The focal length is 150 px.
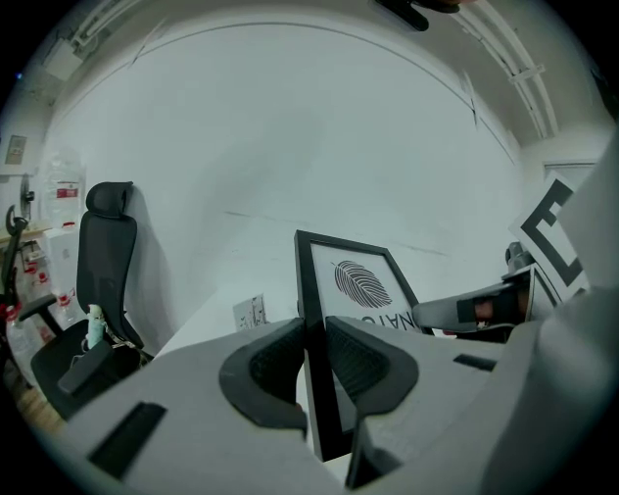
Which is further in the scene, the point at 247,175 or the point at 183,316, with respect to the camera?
the point at 183,316

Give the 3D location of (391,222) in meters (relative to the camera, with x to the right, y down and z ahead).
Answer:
(0.327, -0.101, 0.543)

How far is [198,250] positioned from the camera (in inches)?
19.84

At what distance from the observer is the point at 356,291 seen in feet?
0.475

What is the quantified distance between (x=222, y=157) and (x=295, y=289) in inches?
22.44

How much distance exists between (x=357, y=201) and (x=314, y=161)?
0.214 m

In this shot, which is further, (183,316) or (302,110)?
(183,316)

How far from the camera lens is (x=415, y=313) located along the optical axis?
0.144 m

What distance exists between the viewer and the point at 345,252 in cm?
17.2

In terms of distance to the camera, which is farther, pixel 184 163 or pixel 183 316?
pixel 183 316

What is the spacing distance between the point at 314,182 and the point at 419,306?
47.4 cm

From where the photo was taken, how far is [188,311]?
21.43 inches

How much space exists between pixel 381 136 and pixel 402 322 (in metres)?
0.647

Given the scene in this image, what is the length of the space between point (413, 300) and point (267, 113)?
68.2 centimetres

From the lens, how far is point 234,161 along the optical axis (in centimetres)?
45.6

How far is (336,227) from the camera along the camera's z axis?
0.531 metres

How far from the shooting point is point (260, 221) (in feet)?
1.660

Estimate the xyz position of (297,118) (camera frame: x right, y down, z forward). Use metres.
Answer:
(-0.045, -0.474, 0.436)

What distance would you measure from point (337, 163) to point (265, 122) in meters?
0.307

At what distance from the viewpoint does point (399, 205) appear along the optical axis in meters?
0.532

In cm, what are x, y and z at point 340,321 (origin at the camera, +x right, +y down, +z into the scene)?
(2.1, 5.2, 9.6)
